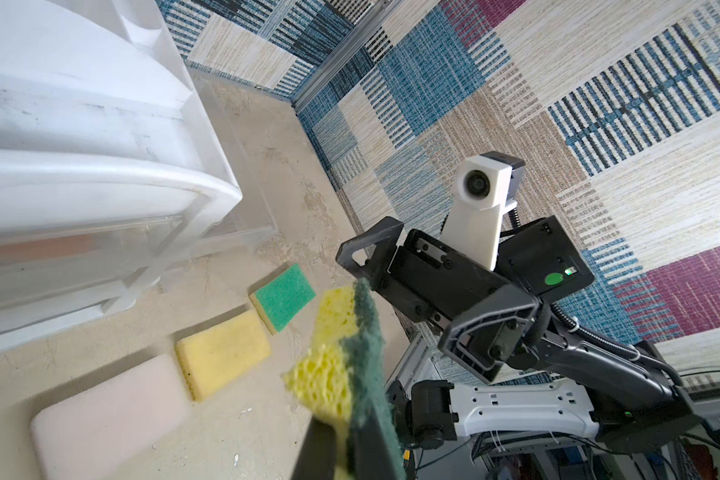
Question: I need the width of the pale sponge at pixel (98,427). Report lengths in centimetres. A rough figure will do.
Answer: approximately 7 cm

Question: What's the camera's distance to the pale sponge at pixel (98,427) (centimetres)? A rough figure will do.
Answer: approximately 28 cm

